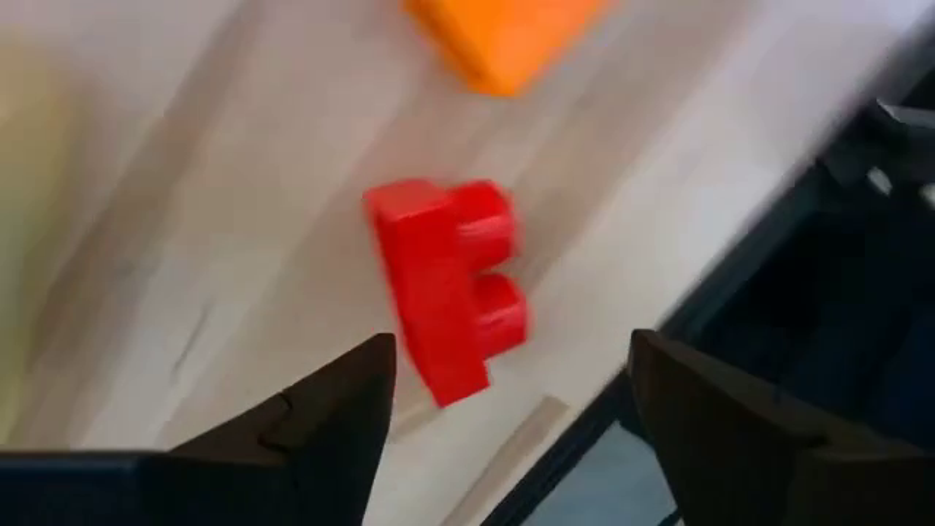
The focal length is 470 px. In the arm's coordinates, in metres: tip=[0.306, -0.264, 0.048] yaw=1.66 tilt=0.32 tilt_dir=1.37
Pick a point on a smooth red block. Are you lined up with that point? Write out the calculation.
Smooth red block: at (446, 228)
Where the gripper would land: (478, 296)
Offset right in the image: about -0.009 m
Offset up in the image: about 0.022 m
Image right, in the arm's axes = (cos(yaw), sin(yaw)) = (cos(1.66), sin(1.66)) = (-0.089, 0.996)
Image up, in the arm's axes = (-sin(yaw), cos(yaw)) = (-0.996, -0.089)
Move = offset right * image right + offset up * image up = -0.009 * (-0.089, 0.996) + 0.022 * (-0.996, -0.089) = (-0.021, -0.011) m
Goal = tip + move = (0.306, -0.264) + (-0.021, -0.011) = (0.285, -0.275) m
Length of the move = sqrt((-0.021)^2 + (-0.011)^2) = 0.024 m
Lined up (within 0.02 m)? 0.024 >= 0.02, so no
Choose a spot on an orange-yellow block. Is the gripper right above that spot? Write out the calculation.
Orange-yellow block: at (501, 37)
Where the gripper would land: (478, 296)
Offset right in the image: about 0.005 m
Offset up in the image: about 0.066 m
Image right, in the arm's axes = (cos(yaw), sin(yaw)) = (cos(1.66), sin(1.66)) = (-0.089, 0.996)
Image up, in the arm's axes = (-sin(yaw), cos(yaw)) = (-0.996, -0.089)
Move = offset right * image right + offset up * image up = 0.005 * (-0.089, 0.996) + 0.066 * (-0.996, -0.089) = (-0.066, -0.001) m
Goal = tip + move = (0.306, -0.264) + (-0.066, -0.001) = (0.240, -0.265) m
Length of the move = sqrt((-0.066)^2 + (-0.001)^2) = 0.066 m
Lined up (within 0.02 m)? 0.066 >= 0.02, so no
